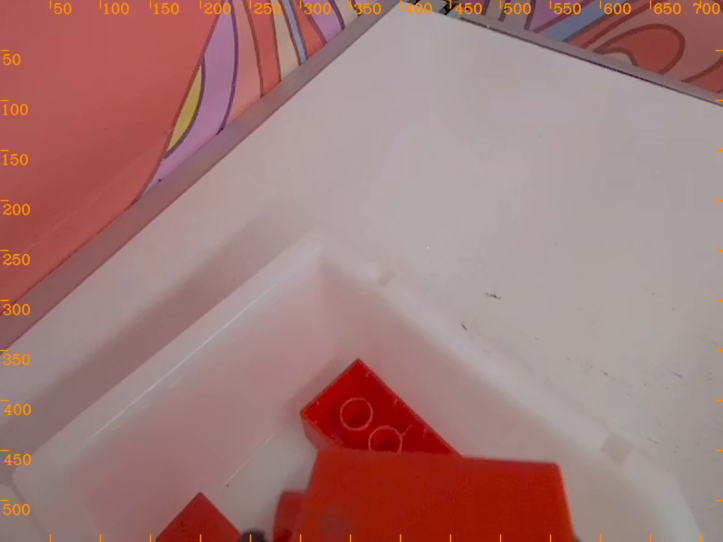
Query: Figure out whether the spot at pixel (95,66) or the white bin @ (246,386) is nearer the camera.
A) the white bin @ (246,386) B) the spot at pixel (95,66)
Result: A
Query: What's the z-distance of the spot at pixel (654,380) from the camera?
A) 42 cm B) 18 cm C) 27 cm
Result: C
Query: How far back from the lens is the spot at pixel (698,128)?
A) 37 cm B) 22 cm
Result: A
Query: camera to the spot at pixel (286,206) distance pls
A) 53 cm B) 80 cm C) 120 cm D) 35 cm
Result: D
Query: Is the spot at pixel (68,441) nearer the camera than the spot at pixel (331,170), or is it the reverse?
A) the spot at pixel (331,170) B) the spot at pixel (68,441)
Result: B
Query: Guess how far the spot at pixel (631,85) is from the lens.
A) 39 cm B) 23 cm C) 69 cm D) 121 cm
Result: A
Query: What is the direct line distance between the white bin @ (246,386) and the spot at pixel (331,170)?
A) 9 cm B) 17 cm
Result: B
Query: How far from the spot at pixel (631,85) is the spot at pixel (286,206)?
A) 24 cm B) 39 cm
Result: A
